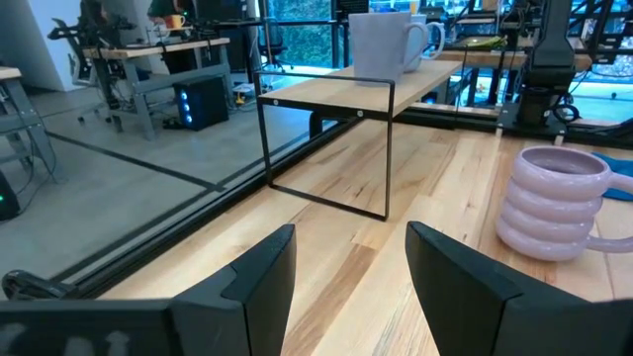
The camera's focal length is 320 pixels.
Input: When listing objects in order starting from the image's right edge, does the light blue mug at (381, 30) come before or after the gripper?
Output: before
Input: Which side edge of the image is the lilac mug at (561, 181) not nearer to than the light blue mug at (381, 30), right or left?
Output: left
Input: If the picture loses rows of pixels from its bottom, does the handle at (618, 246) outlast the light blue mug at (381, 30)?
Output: no
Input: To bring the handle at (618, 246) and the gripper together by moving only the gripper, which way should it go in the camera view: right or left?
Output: right
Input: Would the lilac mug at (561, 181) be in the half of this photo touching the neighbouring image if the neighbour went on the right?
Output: yes
